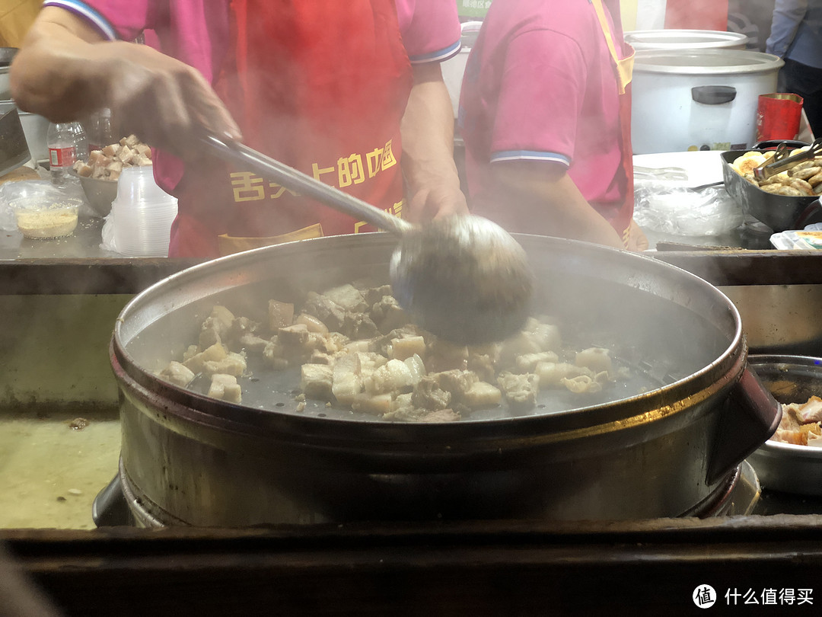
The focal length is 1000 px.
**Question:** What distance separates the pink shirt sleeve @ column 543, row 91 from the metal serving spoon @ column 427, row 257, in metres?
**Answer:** About 0.514 m, straight-line.

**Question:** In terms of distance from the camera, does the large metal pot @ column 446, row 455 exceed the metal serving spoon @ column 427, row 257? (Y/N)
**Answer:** N

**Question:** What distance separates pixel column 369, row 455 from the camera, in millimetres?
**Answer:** Somewhere near 923 mm.

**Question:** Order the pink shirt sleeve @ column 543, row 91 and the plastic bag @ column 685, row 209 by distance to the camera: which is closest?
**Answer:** I'd say the pink shirt sleeve.

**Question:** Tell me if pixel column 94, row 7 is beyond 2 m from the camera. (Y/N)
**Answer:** N

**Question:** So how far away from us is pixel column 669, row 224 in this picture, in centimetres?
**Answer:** 188.3 cm or so.

